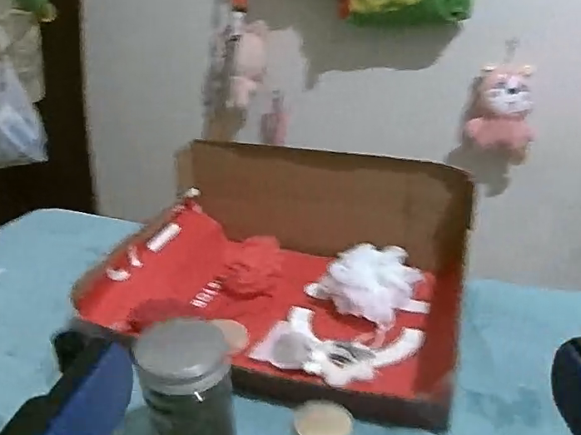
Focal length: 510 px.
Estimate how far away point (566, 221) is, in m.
1.348
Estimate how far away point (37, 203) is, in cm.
148.2
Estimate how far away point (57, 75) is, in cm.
148.6
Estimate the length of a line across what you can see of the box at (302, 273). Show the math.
Physical span ~ 37.1 cm
Edges: (121, 243), (461, 301)
Apparent span = sqrt((461 - 121)**2 + (301 - 243)**2) = 345 px
